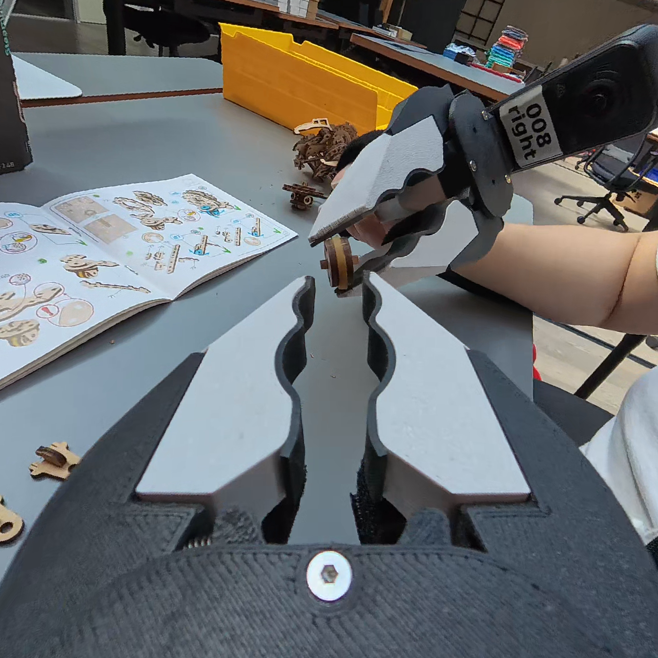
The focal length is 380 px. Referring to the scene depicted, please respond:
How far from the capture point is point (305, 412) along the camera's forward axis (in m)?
0.228

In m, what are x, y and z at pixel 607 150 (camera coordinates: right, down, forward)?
(2.587, -1.664, 3.345)

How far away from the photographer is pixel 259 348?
9.7 centimetres

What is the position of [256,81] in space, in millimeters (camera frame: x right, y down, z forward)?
(-114, -395, 588)

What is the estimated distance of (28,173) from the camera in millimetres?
325

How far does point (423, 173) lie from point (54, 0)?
18.907ft

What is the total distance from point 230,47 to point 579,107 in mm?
581

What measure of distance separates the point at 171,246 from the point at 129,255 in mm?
30

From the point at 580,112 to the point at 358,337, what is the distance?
0.618ft

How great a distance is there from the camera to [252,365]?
92 millimetres

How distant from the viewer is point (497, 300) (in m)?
0.390

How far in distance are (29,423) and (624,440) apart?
0.313 metres

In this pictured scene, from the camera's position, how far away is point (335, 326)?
0.290 m

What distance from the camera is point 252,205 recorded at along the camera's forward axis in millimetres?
392

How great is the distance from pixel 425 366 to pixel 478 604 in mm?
49

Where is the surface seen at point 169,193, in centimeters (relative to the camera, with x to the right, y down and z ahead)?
(-15.1, -13.2, 36.3)

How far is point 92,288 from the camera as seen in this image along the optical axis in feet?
0.777

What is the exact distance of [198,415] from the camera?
8.0 centimetres
